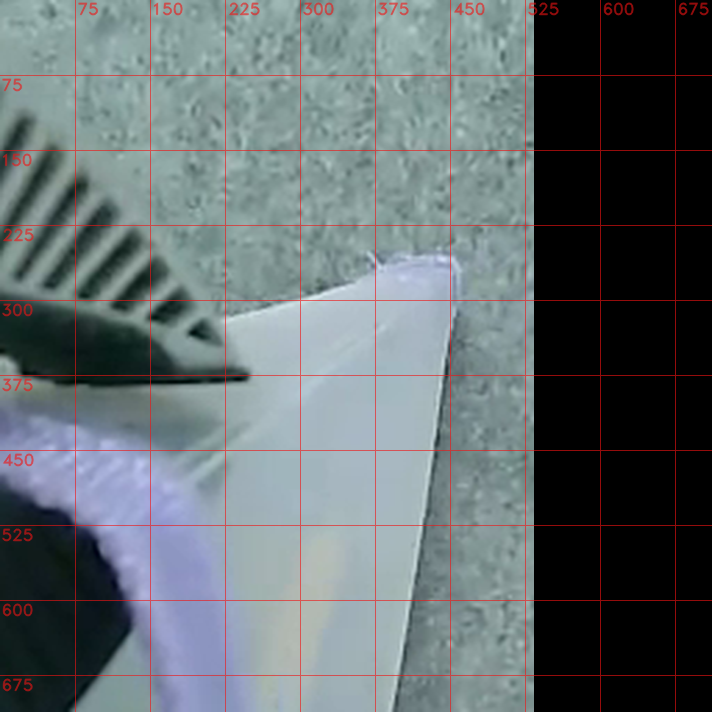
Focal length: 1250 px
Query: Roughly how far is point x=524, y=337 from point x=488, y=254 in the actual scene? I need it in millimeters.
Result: 23
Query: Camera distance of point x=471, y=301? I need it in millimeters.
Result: 311
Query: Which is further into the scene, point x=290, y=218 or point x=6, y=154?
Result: point x=290, y=218
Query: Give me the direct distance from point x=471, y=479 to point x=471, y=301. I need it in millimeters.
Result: 45
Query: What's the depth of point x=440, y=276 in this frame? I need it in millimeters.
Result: 305
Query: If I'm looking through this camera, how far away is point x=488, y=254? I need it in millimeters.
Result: 313
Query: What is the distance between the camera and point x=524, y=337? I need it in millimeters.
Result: 315
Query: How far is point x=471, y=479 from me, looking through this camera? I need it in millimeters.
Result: 313
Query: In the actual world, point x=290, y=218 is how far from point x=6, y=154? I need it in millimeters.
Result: 205
